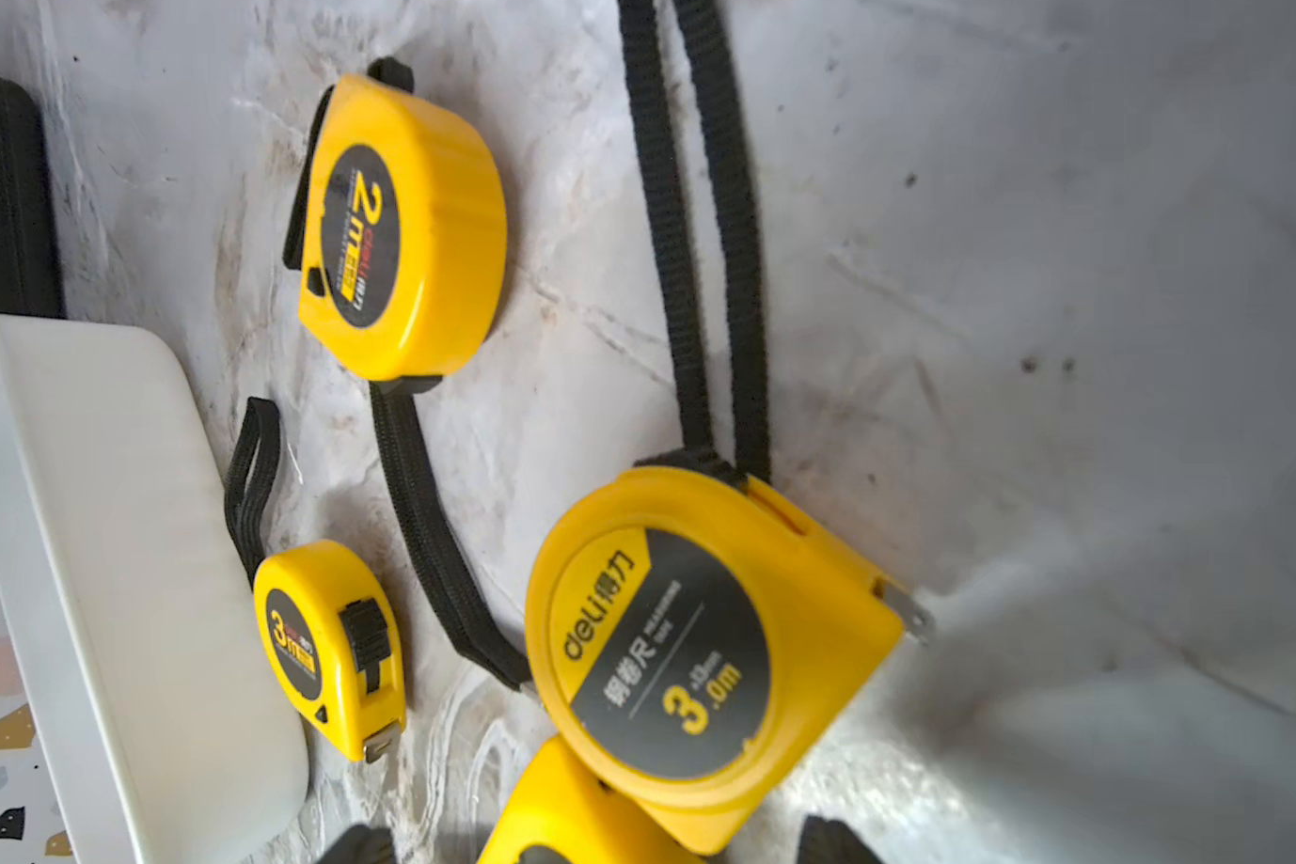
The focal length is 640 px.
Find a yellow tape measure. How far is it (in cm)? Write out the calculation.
Pixel: (326, 620)
Edges: (298, 548), (376, 758)
Size in the image = √((376 - 298)² + (758 - 548)²) = 224 px
Real size ≈ 6.4 cm
Distance = focal length · real size / size in the image = 640 · 6.4 / 224 = 18.3 cm
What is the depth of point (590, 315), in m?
0.133
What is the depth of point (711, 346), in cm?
11.7
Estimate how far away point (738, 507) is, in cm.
9.6
